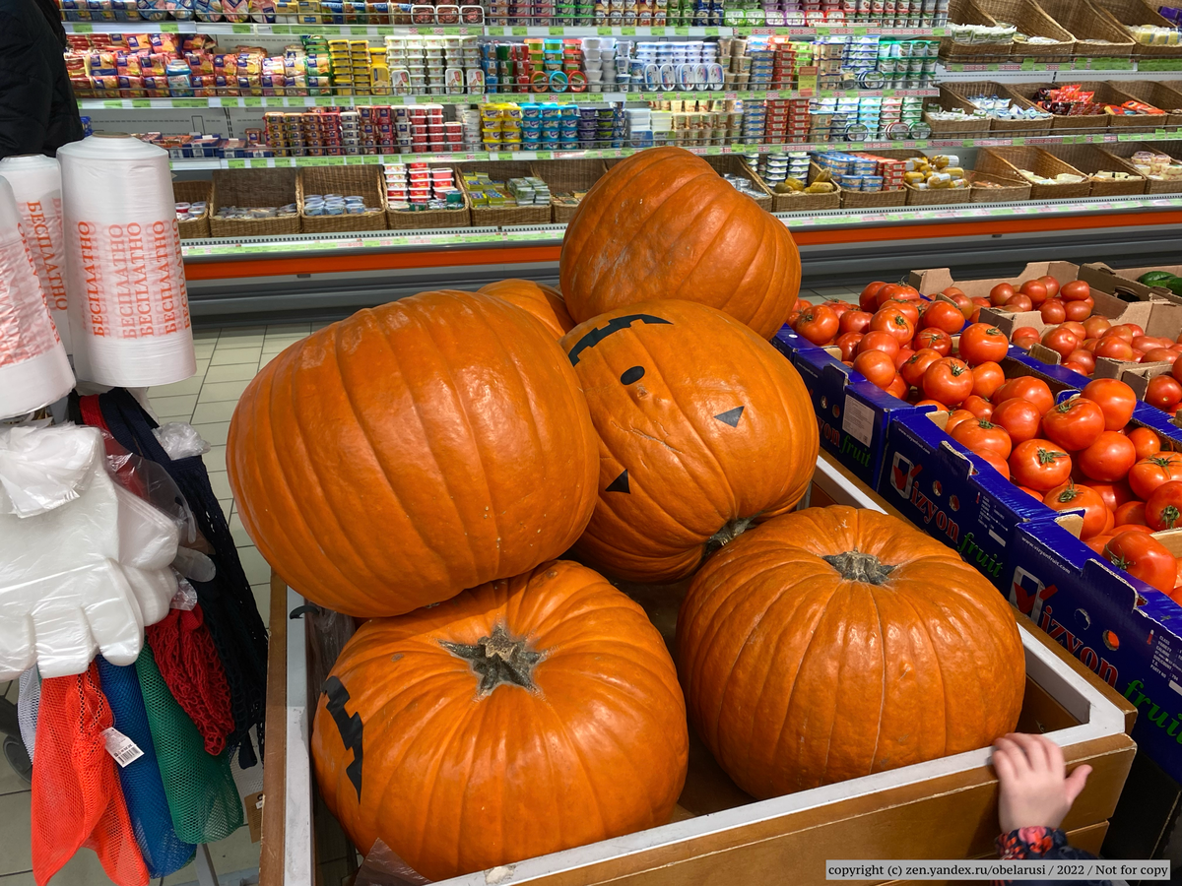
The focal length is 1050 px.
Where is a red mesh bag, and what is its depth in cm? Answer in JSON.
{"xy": [194, 673], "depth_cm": 120.9}
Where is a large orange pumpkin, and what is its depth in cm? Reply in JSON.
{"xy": [414, 455], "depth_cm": 95.2}
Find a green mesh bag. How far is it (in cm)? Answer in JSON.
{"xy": [188, 763], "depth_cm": 122.2}
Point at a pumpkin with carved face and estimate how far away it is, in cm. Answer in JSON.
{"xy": [687, 435], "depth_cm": 112.2}
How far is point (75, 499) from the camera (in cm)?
105.1
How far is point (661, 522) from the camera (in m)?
1.14
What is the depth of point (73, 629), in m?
1.06
